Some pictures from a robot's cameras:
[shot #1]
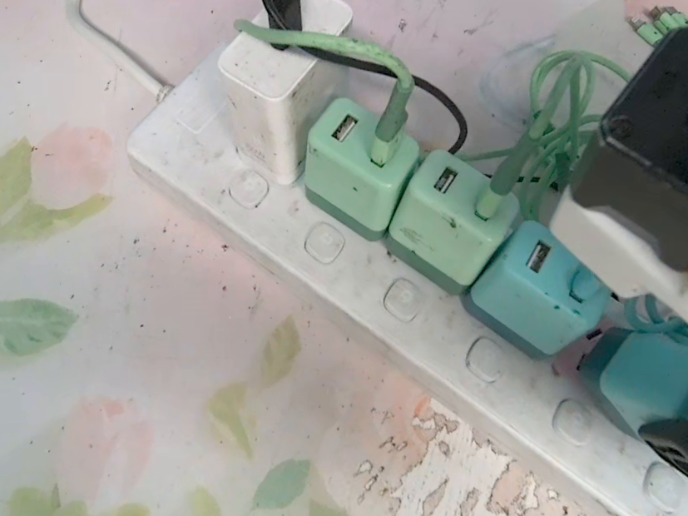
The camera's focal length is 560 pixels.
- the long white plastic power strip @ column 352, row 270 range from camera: 25.5 cm
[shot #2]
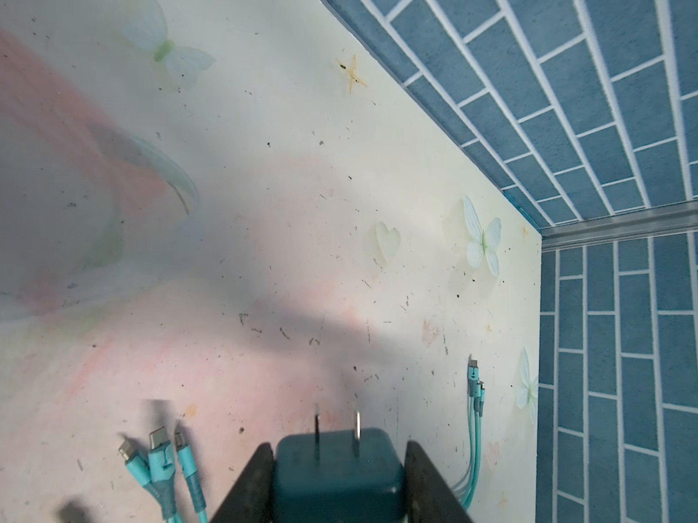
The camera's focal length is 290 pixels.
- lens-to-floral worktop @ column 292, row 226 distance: 21.0 cm
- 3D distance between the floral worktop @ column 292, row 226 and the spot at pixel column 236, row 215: 3.9 cm
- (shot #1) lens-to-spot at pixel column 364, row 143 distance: 22.2 cm
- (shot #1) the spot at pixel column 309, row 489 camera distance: 24.5 cm
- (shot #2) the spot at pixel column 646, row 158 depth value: 39.6 cm
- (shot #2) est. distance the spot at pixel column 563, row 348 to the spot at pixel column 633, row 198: 24.7 cm
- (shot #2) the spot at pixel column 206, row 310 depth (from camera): 16.5 cm
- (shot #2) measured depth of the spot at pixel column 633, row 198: 47.3 cm
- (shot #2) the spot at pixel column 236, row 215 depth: 18.4 cm
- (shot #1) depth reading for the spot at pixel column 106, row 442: 24.3 cm
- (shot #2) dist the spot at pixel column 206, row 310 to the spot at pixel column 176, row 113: 10.6 cm
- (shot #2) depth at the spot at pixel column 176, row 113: 17.0 cm
